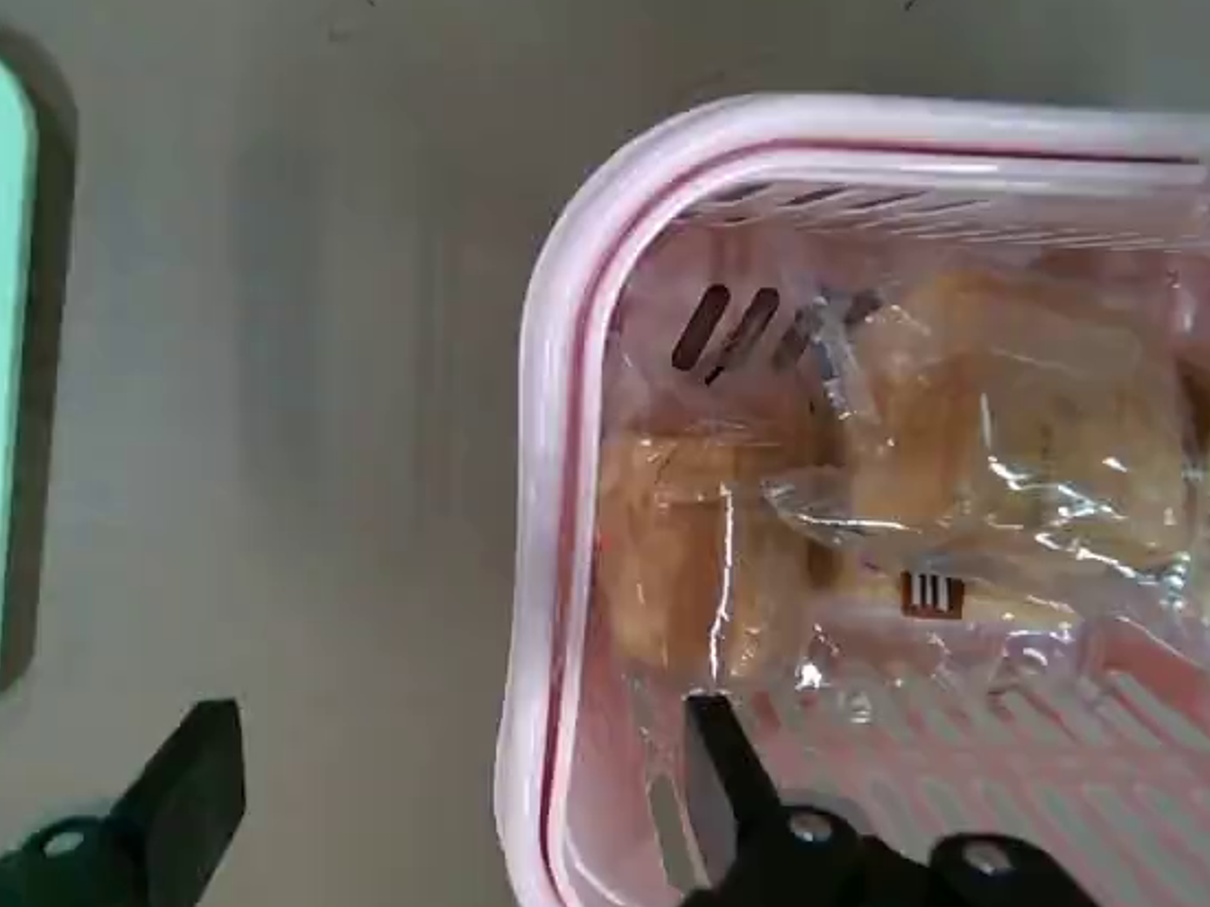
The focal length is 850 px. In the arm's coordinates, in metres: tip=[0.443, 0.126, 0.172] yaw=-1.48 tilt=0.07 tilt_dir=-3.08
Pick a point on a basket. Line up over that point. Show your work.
Basket: pixel (1096, 771)
Where the gripper would land: (496, 475)
Offset right in the picture ≈ 0.190 m
Offset up in the picture ≈ -0.081 m
Picture right, in the arm's axes = (cos(yaw), sin(yaw)) = (cos(-1.48), sin(-1.48)) = (0.091, -0.996)
Picture up, in the arm's axes = (-sin(yaw), cos(yaw)) = (0.996, 0.091)
Move = offset right × picture right + offset up × picture up = 0.190 × (0.091, -0.996) + (-0.081) × (0.996, 0.091) = (-0.063, -0.197) m
New position = tip + move = (0.443, 0.126) + (-0.063, -0.197) = (0.380, -0.071) m
Length of the move = √((-0.063)² + (-0.197)²) = 0.207 m
Lined up already (within 0.02 m)? 0.207 ≥ 0.02, so no
